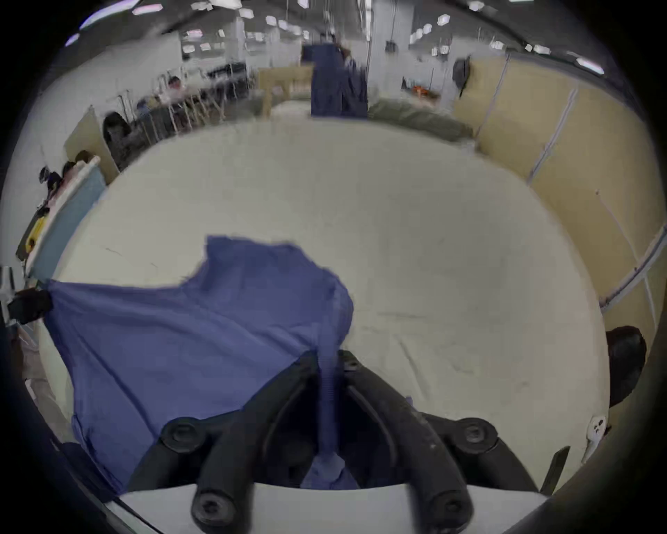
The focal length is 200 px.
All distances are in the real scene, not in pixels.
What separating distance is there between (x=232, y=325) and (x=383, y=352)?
183 millimetres

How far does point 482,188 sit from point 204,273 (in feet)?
2.317

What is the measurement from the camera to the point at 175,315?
212 millimetres

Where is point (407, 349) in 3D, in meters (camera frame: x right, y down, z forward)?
(0.085, 0.095, 0.206)

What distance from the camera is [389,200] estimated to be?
353 mm

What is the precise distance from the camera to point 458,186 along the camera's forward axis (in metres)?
0.424

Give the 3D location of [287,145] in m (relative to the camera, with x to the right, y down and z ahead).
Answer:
(-0.132, -0.345, 0.479)

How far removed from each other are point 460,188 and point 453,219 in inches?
6.40

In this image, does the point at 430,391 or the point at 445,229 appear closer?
the point at 430,391

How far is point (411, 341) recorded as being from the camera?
0.692 ft

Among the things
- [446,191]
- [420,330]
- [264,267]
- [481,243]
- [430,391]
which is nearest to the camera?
[430,391]

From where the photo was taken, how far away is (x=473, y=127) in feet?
4.806

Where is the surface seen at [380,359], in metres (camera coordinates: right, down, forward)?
(0.051, 0.101, 0.199)

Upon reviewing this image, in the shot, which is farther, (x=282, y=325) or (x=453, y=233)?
(x=453, y=233)

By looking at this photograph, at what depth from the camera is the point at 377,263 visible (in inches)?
10.63

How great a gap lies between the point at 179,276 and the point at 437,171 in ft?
2.082

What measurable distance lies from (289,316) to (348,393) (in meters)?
0.157

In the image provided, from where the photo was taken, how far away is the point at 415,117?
1228 mm

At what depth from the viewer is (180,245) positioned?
27.0 cm

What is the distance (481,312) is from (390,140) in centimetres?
59.4

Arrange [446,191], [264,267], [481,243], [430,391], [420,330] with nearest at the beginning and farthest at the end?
[430,391], [420,330], [264,267], [481,243], [446,191]

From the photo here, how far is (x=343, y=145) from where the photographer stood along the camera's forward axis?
0.493 meters

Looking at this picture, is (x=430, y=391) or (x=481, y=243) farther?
(x=481, y=243)
